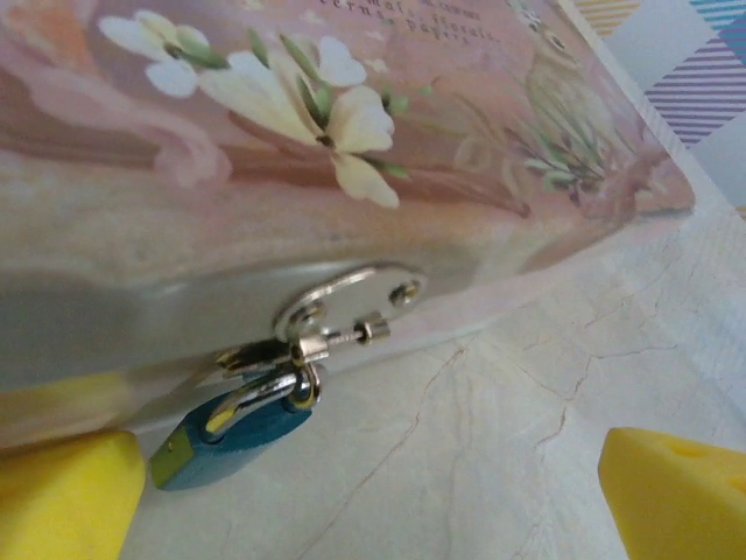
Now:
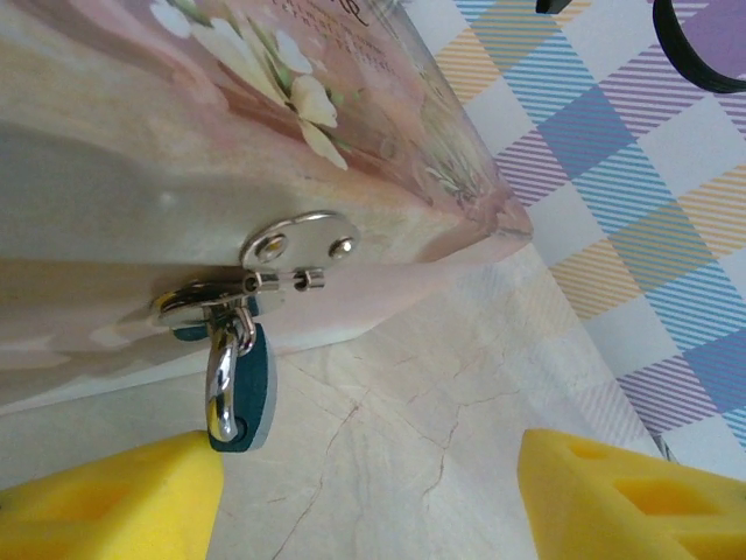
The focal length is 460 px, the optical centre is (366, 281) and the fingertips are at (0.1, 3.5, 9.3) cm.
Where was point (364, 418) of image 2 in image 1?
[469, 361]
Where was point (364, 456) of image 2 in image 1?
[467, 398]
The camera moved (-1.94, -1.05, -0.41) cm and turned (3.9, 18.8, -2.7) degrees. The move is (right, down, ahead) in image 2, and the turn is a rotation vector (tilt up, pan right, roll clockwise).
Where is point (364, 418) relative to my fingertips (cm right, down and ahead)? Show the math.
In image 1: (469, 361)
Lens distortion: small
Without the rotation = (469, 361) rotated by (-3.9, -18.8, 2.7) degrees = (312, 393)
Shift in x = 312 - 364 = -52 px
Pixels from centre = 312 - 366 = -54 px
Depth = (focal length * move right - pixels from centre * move ahead) / shift = (460 * (-1.94) - (-54) * (-0.41)) / (-52) = (-892.4 - 22.14) / (-52) = -914.54 / (-52) = 17.6 cm
Right of the camera = (x - centre x) * depth / focal length = (364 - 366) * 17.6 / 460 = -0.1 cm
Down from the camera = (y - centre y) * depth / focal length = (418 - 281) * 17.6 / 460 = 5.2 cm
Offset = (right, down, depth) - fingertips = (-0.1, 5.2, 17.6) - (0.1, 3.5, 9.3) = (-0.2, 1.7, 8.3) cm
If I closed now, would that point be between the fingertips? no
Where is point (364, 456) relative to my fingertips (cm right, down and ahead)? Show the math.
In image 1: (467, 398)
Lens distortion: small
Without the rotation = (467, 398) rotated by (-3.9, -18.8, 2.7) degrees = (308, 431)
Shift in x = 308 - 364 = -56 px
Pixels from centre = 308 - 366 = -58 px
Depth = (focal length * move right - pixels from centre * move ahead) / shift = (460 * (-1.94) - (-58) * (-0.41)) / (-56) = (-892.4 - 23.78) / (-56) = -916.18 / (-56) = 16.4 cm
Right of the camera = (x - centre x) * depth / focal length = (364 - 366) * 16.4 / 460 = -0.1 cm
Down from the camera = (y - centre y) * depth / focal length = (456 - 281) * 16.4 / 460 = 6.2 cm
Offset = (right, down, depth) - fingertips = (-0.1, 6.2, 16.4) - (0.1, 3.5, 9.3) = (-0.2, 2.7, 7.1) cm
If I closed now, would that point be between the fingertips? no
